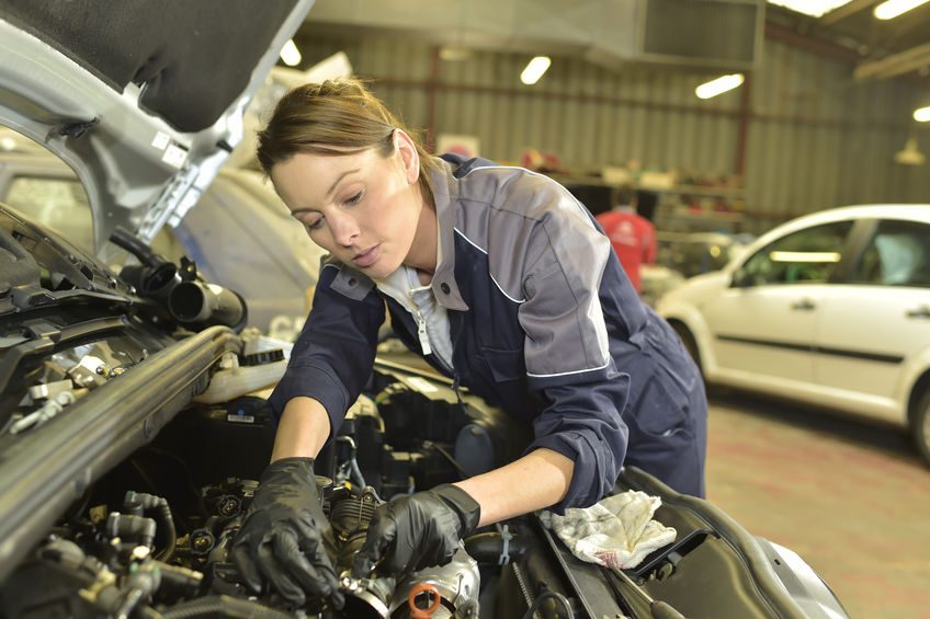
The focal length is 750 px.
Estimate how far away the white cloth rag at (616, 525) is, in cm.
124.1
